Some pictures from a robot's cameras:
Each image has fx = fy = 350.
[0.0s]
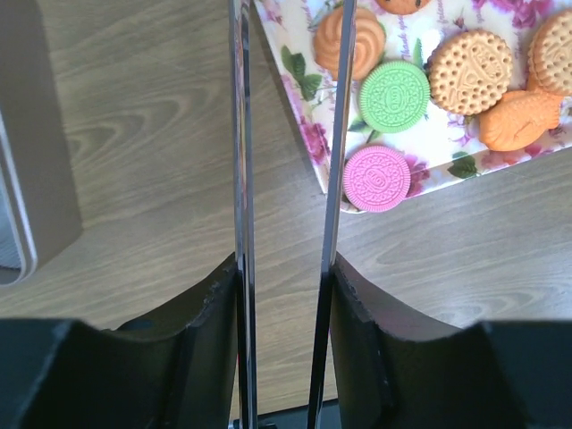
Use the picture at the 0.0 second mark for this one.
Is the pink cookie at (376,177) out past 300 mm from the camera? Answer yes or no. no
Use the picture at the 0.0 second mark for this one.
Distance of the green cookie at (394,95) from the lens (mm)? About 218 mm from the camera.
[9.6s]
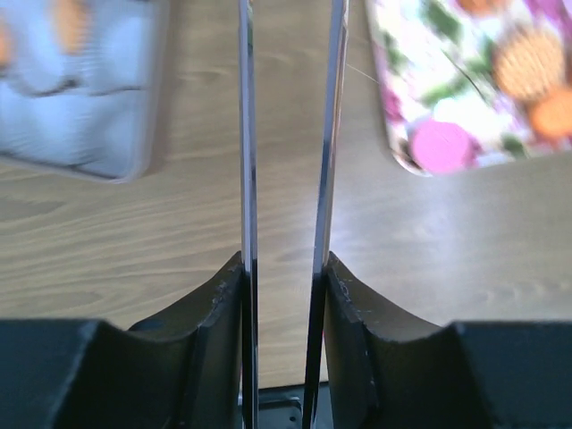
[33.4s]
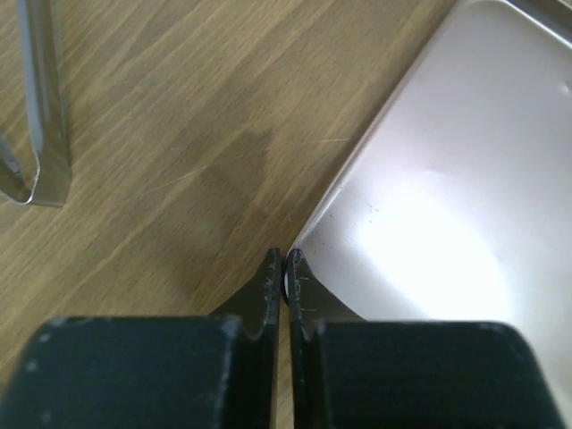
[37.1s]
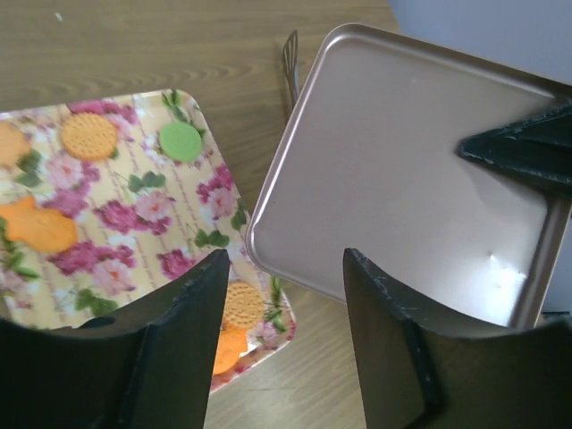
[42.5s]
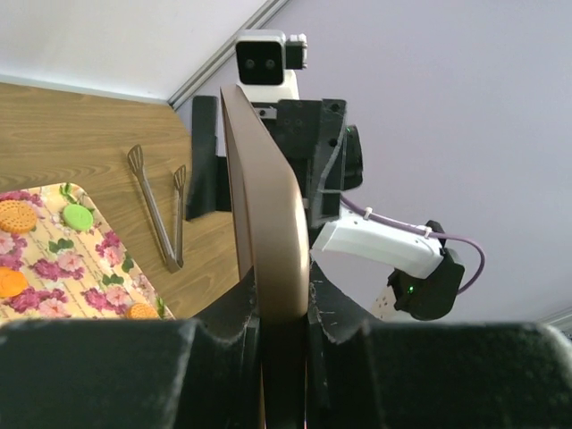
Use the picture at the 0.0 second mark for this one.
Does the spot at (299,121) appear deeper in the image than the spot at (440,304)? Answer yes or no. no
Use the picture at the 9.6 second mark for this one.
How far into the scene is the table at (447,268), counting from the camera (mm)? About 316 mm from the camera.
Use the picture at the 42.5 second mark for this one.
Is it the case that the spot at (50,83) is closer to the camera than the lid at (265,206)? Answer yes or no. no
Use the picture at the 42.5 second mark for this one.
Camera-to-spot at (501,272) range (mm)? Around 869 mm.
